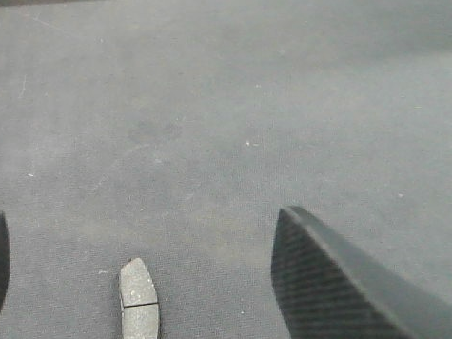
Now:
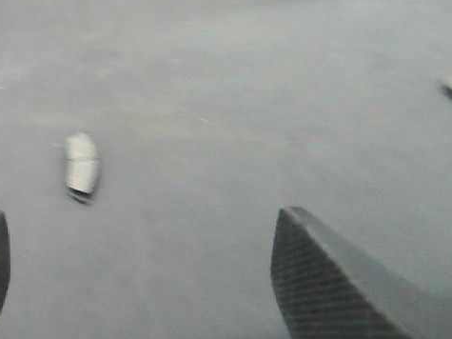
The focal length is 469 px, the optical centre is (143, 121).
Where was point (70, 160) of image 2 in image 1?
[125, 307]
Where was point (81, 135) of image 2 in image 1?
[136, 263]
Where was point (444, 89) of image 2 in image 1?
out of view
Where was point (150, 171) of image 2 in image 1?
[232, 327]
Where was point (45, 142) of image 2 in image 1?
[89, 266]
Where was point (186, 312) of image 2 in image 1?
out of view
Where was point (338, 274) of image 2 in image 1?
on the gripper
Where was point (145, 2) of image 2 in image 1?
[204, 55]
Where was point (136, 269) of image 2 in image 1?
out of view
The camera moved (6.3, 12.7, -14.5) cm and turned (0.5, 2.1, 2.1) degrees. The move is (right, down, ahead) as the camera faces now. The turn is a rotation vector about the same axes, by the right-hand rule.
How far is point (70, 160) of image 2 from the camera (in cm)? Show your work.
Same point in image 1: (125, 307)
Lens distortion: small
Corrected for the turn = (125, 307) rotated by (-0.5, -2.1, -2.1) degrees = (115, 313)
Shift in y = 313 - 160 = 153 px
Pixels from centre = 313 - 121 = 192 px
Depth = (focal length × move down - pixels from centre × move ahead) / shift = (469 × 12.7 - 192 × (-14.5)) / 153 = (5956.3 - (-2784)) / 153 = 8740.3 / 153 = 57.1 cm
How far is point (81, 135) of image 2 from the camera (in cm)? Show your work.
Same point in image 1: (136, 263)
Lens distortion: small
Corrected for the turn = (136, 263) rotated by (-0.5, -2.1, -2.1) degrees = (124, 268)
Shift in y = 268 - 135 = 133 px
Pixels from centre = 268 - 121 = 147 px
Depth = (focal length × move down - pixels from centre × move ahead) / shift = (469 × 12.7 - 147 × (-14.5)) / 133 = (5956.3 - (-2131.5)) / 133 = 8087.8 / 133 = 60.8 cm
